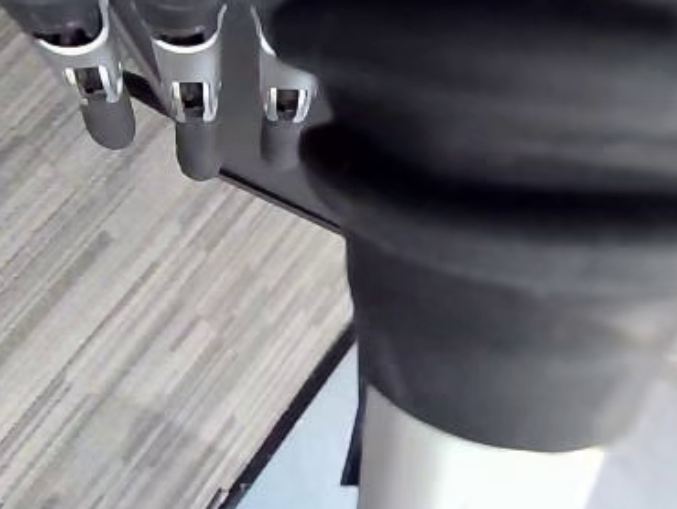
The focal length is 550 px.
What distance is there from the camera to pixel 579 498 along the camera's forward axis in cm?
15.2

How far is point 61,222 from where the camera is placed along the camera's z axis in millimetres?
756

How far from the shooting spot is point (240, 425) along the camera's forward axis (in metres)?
1.462

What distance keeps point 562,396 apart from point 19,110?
70.9 cm

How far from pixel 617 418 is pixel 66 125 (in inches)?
29.03

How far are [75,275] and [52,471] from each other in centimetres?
39.5

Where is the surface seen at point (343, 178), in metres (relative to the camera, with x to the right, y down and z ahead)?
(0.001, -0.011, 0.080)

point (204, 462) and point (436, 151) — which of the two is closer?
point (436, 151)

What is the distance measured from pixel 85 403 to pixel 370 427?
0.949 m

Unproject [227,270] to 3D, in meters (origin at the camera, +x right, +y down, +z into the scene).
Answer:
(-0.228, 0.032, 1.127)

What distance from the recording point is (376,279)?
105 millimetres

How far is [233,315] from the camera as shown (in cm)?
121.8

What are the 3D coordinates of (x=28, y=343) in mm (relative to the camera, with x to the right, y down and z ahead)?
(-471, 136, 800)

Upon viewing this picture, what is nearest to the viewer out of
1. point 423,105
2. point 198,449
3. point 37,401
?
point 423,105

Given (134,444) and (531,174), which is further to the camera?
(134,444)

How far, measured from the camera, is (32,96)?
2.105 ft

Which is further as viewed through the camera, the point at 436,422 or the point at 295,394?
the point at 295,394

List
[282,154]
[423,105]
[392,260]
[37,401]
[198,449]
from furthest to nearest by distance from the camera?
[198,449], [37,401], [282,154], [392,260], [423,105]

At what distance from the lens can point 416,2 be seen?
61mm

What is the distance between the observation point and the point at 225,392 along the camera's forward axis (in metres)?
1.326

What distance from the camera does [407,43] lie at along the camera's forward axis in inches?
2.50

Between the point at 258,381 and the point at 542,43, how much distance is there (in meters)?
1.441
